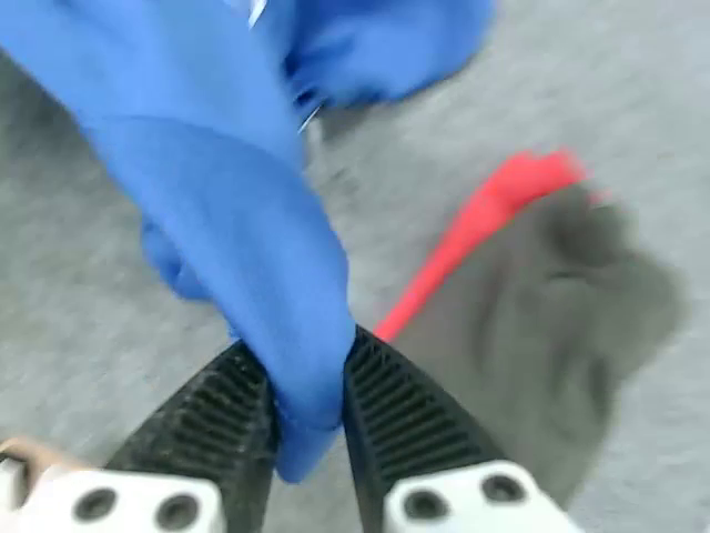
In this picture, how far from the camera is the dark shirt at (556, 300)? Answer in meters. around 0.317 m
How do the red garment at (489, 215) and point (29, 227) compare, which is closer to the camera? point (29, 227)
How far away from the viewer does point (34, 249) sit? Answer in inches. around 10.2 in
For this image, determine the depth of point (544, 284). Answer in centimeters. around 31.6 cm
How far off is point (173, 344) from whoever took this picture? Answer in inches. around 11.2 in
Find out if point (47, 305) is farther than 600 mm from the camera no
